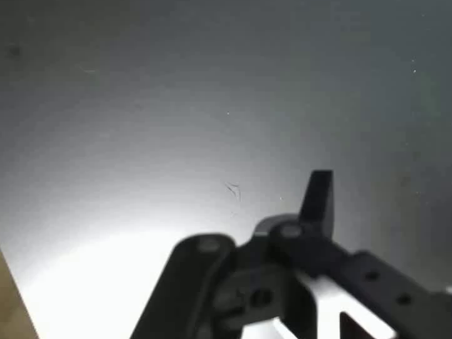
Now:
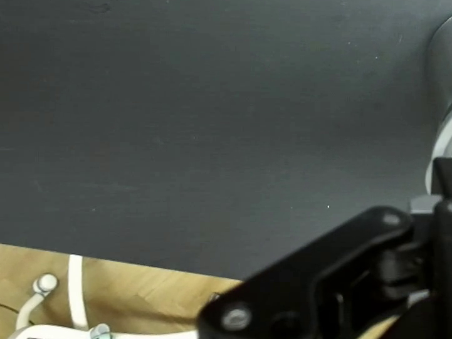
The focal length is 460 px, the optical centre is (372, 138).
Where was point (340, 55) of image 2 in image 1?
[411, 202]
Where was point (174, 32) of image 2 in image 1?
[287, 218]
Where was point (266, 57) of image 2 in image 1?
[358, 217]
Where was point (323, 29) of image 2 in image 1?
[396, 189]
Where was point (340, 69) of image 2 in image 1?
[413, 212]
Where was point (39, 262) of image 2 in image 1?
out of view
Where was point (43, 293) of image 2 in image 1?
out of view
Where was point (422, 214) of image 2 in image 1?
on the gripper
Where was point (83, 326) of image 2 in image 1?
out of view
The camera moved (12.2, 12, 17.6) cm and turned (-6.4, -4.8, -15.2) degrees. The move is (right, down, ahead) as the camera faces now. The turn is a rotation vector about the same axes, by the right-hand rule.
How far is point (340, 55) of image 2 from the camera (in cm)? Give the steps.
Match in image 1: (411, 202)
Lens distortion: small
Without the rotation = (411, 202) rotated by (6.4, 4.8, 15.2) degrees = (438, 164)
Parallax in y = 164 - 55 = 109 px
Pixels from centre = 164 - 138 = 26 px
Depth = (focal length × move down - pixels from centre × move ahead) / parallax = (460 × 12 - 26 × 17.6) / 109 = (5520 - 457.6) / 109 = 5062.4 / 109 = 46.4 cm
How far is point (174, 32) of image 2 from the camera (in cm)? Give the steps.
Match in image 1: (287, 218)
Lens distortion: small
Without the rotation = (287, 218) rotated by (6.4, 4.8, 15.2) degrees = (316, 146)
Parallax in x = 316 - 174 = 142 px
Pixels from centre = 316 - 372 = -56 px
Depth = (focal length × move right - pixels from centre × move ahead) / parallax = (460 × 12.2 - (-56) × 17.6) / 142 = (5612 - (-985.6)) / 142 = 6597.6 / 142 = 46.5 cm
